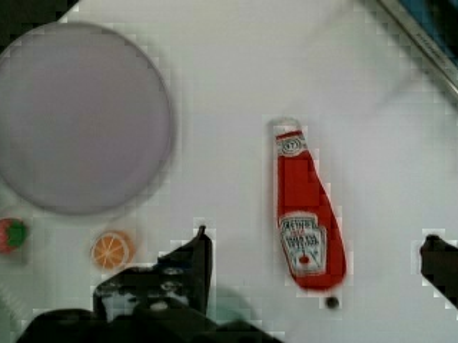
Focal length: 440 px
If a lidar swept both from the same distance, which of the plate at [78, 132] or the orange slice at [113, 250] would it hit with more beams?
The plate.

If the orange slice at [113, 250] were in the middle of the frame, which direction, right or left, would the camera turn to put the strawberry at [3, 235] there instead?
Left.

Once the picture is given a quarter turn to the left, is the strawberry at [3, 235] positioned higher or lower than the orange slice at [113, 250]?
Lower.

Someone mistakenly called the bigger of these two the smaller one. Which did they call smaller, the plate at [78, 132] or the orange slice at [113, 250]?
The plate.

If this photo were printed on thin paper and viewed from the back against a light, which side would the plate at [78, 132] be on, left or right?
Right.

